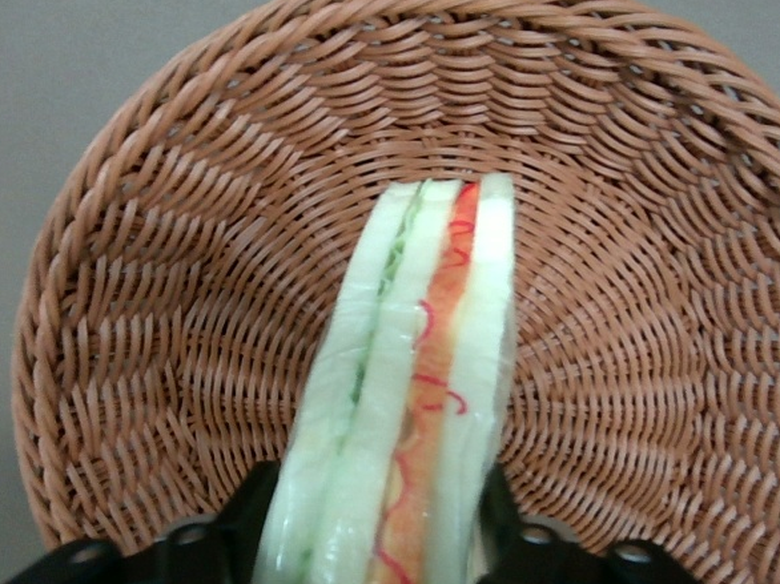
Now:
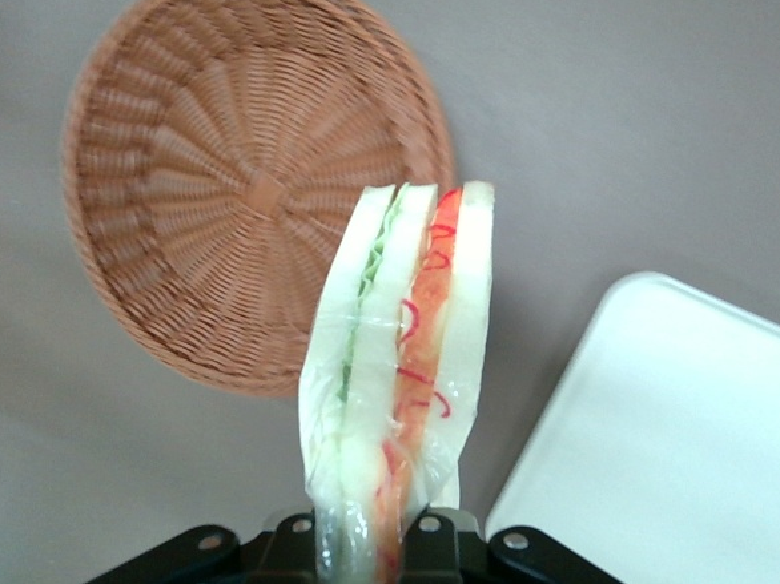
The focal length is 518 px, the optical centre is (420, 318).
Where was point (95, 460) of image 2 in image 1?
out of view
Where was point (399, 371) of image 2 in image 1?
moved
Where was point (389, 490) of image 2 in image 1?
moved
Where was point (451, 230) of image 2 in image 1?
moved
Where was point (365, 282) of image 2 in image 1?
moved
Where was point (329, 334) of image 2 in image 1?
moved
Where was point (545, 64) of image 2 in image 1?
out of view
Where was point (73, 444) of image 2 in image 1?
out of view
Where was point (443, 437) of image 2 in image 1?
moved
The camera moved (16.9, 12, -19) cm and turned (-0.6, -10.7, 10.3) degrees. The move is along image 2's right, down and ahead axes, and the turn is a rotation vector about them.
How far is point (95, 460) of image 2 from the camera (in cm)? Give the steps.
Same point in image 1: out of view, so can't triangulate
Estimated depth ≈ 48.6 cm
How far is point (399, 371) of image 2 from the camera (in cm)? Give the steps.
Same point in image 1: it moved, so can't triangulate
Estimated depth ≈ 13.2 cm
